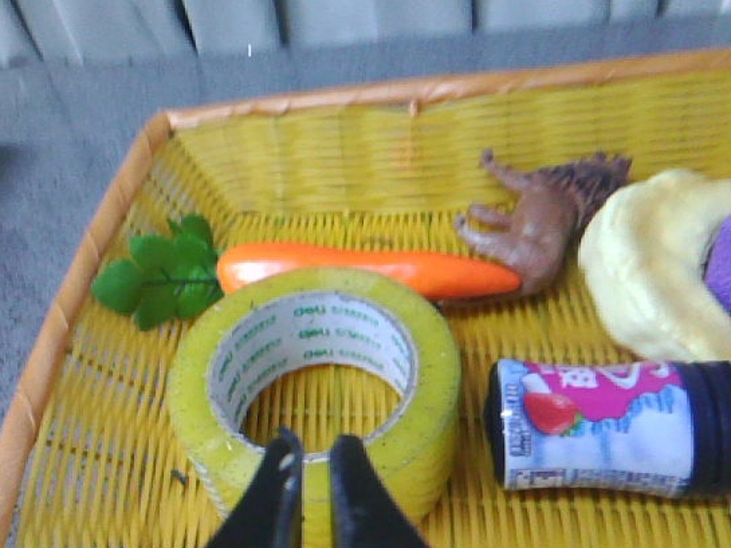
[request] Which direction would be a mistaken instruction for sliding from the tape over to the orange carrot in this image, right or left?
[reply] Left.
[request] Does a tool sliding straight from the orange carrot to the tape move toward the image's left edge?
[reply] Yes.
[request] To blur out the part of the yellow basket at (89, 516) for privacy, which half of the image can stay sharp, left or right?
[reply] Right.
